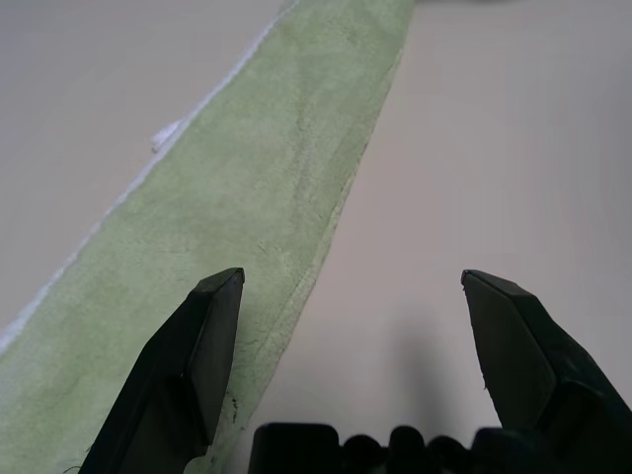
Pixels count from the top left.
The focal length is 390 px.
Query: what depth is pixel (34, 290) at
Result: around 19.5 centimetres
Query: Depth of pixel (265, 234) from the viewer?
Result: around 19.5 centimetres
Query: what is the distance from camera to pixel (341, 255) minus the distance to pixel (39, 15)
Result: around -21.4 centimetres
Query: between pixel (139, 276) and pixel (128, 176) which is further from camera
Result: pixel (128, 176)
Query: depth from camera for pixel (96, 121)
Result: around 28.0 centimetres
